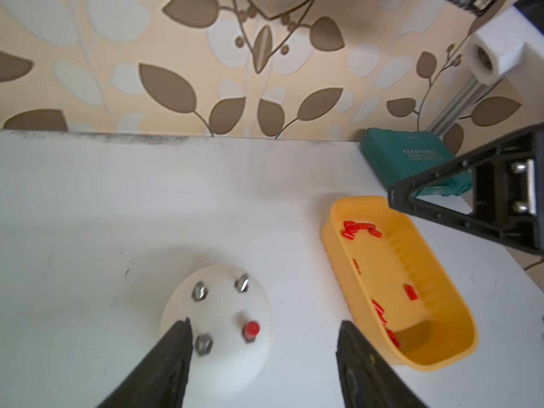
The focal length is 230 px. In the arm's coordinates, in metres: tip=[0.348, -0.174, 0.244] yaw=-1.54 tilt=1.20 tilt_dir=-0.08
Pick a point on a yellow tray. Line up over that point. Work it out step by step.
Yellow tray: pixel (432, 325)
Where the gripper would land: (224, 372)
Offset right in the image: about 0.335 m
Offset up in the image: about 0.075 m
Image right, in the arm's axes = (cos(yaw), sin(yaw)) = (cos(-1.54), sin(-1.54)) = (0.031, -1.000)
Image up, in the arm's axes = (-sin(yaw), cos(yaw)) = (1.000, 0.031)
Move = offset right * image right + offset up * image up = 0.335 * (0.031, -1.000) + 0.075 * (1.000, 0.031) = (0.085, -0.333) m
New position = tip + move = (0.348, -0.174) + (0.085, -0.333) = (0.433, -0.507) m
Length of the move = sqrt(0.085^2 + (-0.333)^2) = 0.344 m
Already lined up (within 0.02 m)? 0.344 >= 0.02, so no
